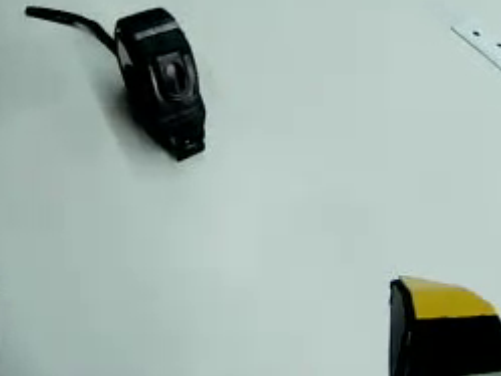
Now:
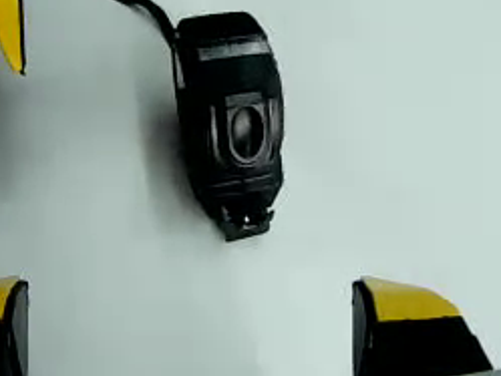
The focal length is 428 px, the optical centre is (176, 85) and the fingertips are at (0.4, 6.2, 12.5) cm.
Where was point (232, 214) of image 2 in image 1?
[177, 140]
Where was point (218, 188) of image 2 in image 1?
[164, 122]
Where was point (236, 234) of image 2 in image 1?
[183, 154]
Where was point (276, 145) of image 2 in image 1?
[195, 87]
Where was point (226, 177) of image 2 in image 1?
[168, 112]
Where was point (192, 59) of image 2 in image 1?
[131, 41]
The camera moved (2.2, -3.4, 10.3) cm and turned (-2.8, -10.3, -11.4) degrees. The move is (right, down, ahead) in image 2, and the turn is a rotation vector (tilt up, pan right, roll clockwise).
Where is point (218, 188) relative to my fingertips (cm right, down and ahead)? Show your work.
In image 1: (164, 122)
Lens distortion: small
Without the rotation = (164, 122) rotated by (2.8, 10.3, 11.4) degrees = (236, 106)
Shift in y = 106 - 188 = -82 px
Pixels from centre = 106 - 85 = 21 px
Depth = (focal length · move down - pixels from centre · move ahead) / shift = (428 · (-3.4) - 21 · 10.3) / (-82) = (-1455.2 - 216.3) / (-82) = -1671.5 / (-82) = 20.4 cm
Right of the camera = (x - centre x) · depth / focal length = (218 - 176) · 20.4 / 428 = 2.0 cm
Down from the camera = (y - centre y) · depth / focal length = (188 - 85) · 20.4 / 428 = 4.9 cm
Offset = (right, down, depth) - fingertips = (2.0, 4.9, 20.4) - (0.4, 6.2, 12.5) = (1.6, -1.3, 7.9) cm
Would the fingertips close on that exact spot? no
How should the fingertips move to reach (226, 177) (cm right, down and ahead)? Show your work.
In image 1: (168, 112)
Lens distortion: small
Without the rotation = (168, 112) rotated by (2.8, 10.3, 11.4) degrees = (242, 97)
Shift in y = 97 - 177 = -80 px
Pixels from centre = 97 - 85 = 12 px
Depth = (focal length · move down - pixels from centre · move ahead) / shift = (428 · (-3.4) - 12 · 10.3) / (-80) = (-1455.2 - 123.6) / (-80) = -1578.8 / (-80) = 19.7 cm
Right of the camera = (x - centre x) · depth / focal length = (226 - 176) · 19.7 / 428 = 2.3 cm
Down from the camera = (y - centre y) · depth / focal length = (177 - 85) · 19.7 / 428 = 4.2 cm
Offset = (right, down, depth) - fingertips = (2.3, 4.2, 19.7) - (0.4, 6.2, 12.5) = (1.9, -2.0, 7.2) cm
Would the fingertips close on that exact spot? no
